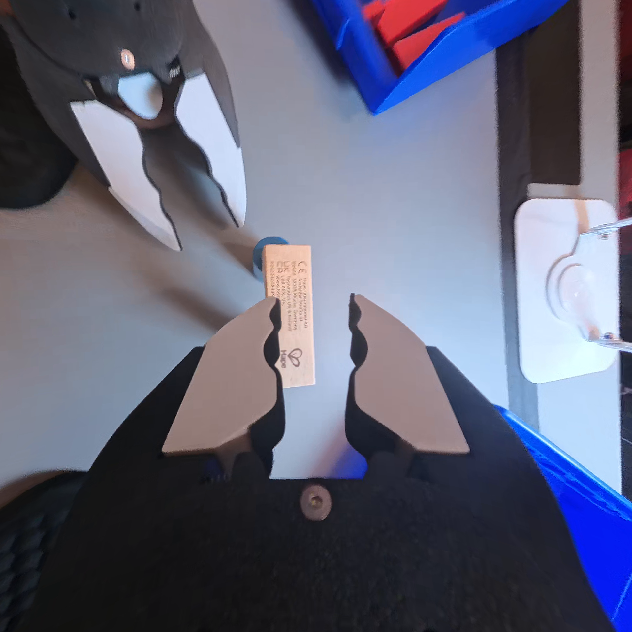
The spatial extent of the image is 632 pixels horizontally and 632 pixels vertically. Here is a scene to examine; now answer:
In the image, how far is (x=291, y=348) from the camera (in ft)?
0.553

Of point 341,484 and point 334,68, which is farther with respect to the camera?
point 334,68

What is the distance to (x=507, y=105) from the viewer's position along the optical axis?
0.311 m

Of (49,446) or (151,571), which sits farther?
(49,446)

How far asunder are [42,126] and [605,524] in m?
0.652

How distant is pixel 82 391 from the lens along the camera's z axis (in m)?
0.219

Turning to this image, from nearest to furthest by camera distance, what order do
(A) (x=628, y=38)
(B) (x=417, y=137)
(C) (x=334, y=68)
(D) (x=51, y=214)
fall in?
1. (D) (x=51, y=214)
2. (C) (x=334, y=68)
3. (B) (x=417, y=137)
4. (A) (x=628, y=38)

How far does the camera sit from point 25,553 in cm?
19.5

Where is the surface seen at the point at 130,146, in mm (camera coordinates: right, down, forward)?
(-111, -102, 160)

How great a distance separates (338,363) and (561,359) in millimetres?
299

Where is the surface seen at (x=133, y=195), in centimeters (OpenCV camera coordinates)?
(-11.7, -7.8, 17.2)

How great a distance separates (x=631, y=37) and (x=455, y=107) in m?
1.858

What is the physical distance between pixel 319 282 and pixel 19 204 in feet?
0.787

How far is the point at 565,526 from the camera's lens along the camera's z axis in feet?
0.164

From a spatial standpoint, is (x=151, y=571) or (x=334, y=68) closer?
(x=151, y=571)

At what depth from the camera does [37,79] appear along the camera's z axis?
0.133 meters

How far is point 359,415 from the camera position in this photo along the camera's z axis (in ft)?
0.231

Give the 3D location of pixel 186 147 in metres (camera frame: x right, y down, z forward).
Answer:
(-0.113, -0.148, 0.232)

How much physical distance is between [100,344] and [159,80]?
19.5cm

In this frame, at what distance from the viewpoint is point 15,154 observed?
7.41 inches

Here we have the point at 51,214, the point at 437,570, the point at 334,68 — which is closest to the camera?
the point at 437,570

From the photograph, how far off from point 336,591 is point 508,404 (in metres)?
0.377

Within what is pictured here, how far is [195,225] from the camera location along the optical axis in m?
0.236
